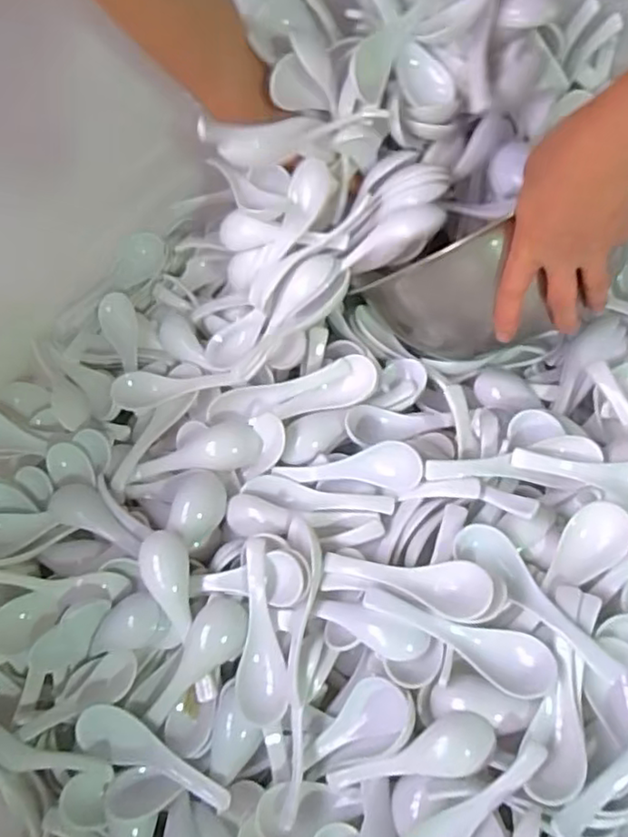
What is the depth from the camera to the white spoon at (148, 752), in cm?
43.8
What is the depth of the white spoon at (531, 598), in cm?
39.3
